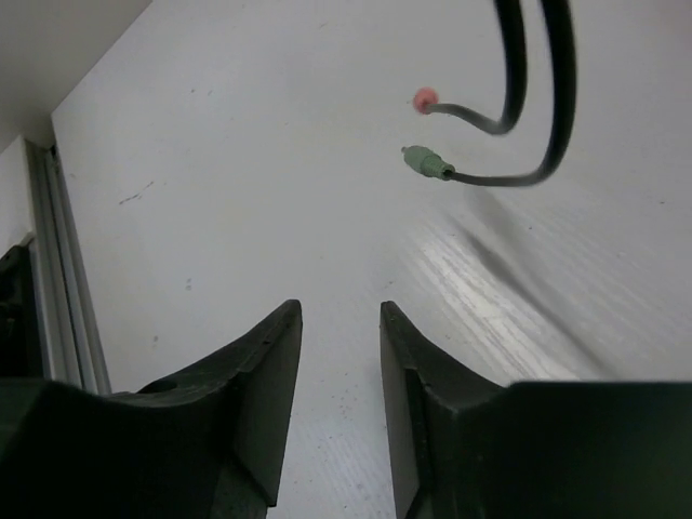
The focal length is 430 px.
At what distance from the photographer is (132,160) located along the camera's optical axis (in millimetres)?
374

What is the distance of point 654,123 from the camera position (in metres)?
0.178

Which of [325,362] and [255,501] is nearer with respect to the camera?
[255,501]

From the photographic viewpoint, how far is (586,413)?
0.032 metres

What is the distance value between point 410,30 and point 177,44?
26.6 centimetres

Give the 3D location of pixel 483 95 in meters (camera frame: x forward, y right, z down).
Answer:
(0.224, 0.068, -0.085)

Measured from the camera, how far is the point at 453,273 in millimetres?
195

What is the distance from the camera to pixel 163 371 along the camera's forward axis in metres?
0.258

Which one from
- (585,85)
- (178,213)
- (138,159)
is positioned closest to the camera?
(585,85)

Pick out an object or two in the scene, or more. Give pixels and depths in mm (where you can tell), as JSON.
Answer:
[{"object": "green plug", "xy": [423, 162]}, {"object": "pink plug", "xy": [425, 100], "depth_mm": 241}]

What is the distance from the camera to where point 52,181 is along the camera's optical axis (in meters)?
0.475

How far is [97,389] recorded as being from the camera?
282 mm

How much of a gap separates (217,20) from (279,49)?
0.379ft

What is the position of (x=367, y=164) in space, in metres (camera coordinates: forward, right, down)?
(0.244, 0.007, -0.053)

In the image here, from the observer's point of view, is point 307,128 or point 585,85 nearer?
point 585,85

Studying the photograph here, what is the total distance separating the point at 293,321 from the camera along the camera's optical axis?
134 millimetres

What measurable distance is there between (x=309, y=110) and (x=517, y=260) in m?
0.174

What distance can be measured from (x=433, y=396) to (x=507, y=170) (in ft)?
0.529
